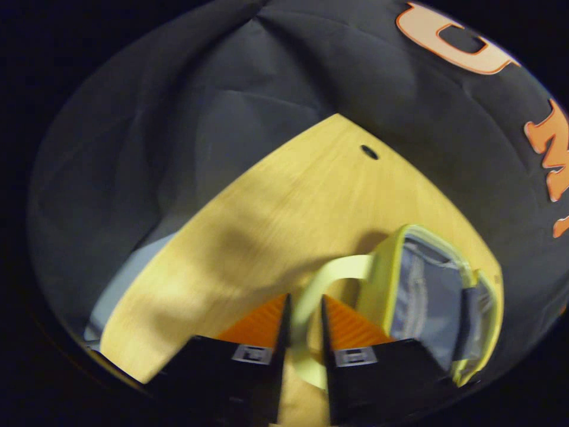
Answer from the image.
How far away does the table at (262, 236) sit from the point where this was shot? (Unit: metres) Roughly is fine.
0.20 m
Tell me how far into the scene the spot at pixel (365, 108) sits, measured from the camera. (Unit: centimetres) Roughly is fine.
43 cm
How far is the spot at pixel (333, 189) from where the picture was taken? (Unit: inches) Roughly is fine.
11 in
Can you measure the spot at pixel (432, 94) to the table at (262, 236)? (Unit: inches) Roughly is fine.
22 in
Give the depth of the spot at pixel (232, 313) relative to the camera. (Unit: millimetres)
140 mm
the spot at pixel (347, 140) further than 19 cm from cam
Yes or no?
yes
